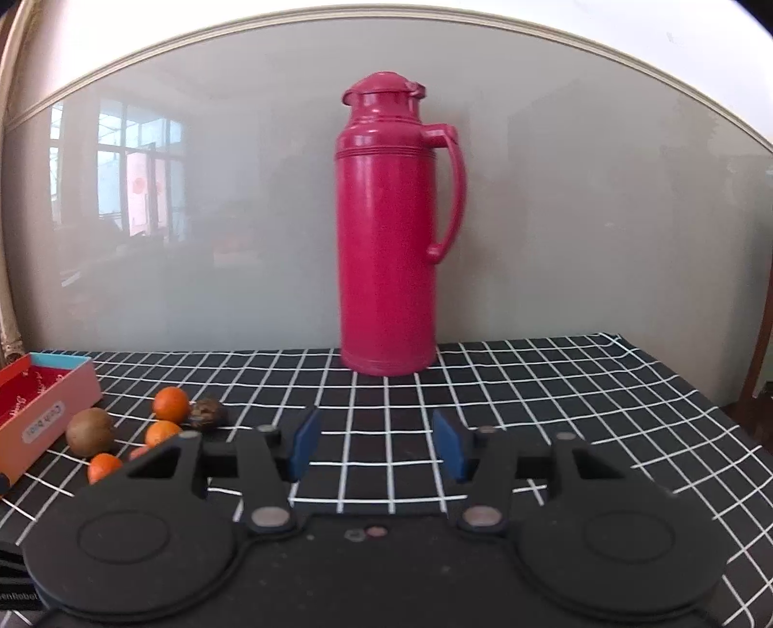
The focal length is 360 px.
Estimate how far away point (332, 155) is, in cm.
49.1
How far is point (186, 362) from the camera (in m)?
0.499
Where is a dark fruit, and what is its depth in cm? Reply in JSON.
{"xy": [207, 415], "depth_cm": 33.7}
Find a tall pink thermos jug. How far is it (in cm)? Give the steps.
Pixel: (390, 251)
Edge pixels: (337, 225), (461, 222)
Span in the image = sqrt((461 - 337)^2 + (225 - 222)^2) = 124 px
Physical span ≈ 15.5 cm
Distance from the camera = focal length * physical span / span in the image = 360 * 15.5 / 124 = 45.0 cm
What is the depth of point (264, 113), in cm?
46.3
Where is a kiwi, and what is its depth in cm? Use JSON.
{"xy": [90, 435], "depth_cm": 25.8}
